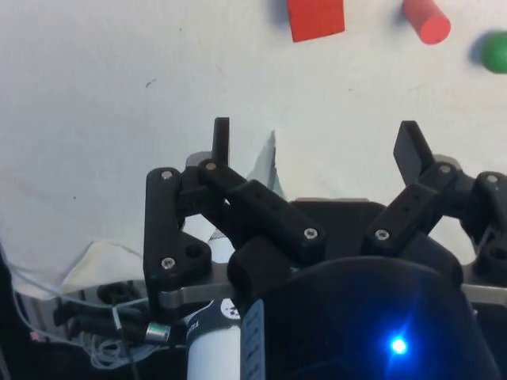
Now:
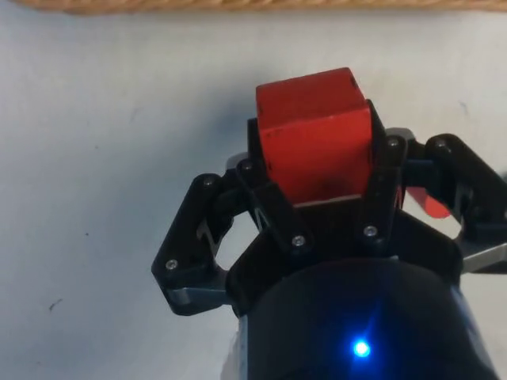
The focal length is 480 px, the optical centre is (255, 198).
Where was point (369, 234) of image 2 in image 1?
moved
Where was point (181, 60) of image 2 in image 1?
out of view
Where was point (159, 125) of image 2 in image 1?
out of view
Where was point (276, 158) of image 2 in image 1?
out of view
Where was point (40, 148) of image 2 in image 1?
out of view
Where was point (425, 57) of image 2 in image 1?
out of view
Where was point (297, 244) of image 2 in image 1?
moved
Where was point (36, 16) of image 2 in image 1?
out of view
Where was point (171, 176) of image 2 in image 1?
out of view
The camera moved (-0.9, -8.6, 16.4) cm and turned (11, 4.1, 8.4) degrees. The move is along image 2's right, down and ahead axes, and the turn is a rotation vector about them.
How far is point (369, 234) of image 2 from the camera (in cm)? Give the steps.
Same point in image 1: it moved, so can't triangulate
Depth ≈ 13.3 cm
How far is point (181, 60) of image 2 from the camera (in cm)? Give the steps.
Same point in image 1: out of view, so can't triangulate
Depth ≈ 29.3 cm
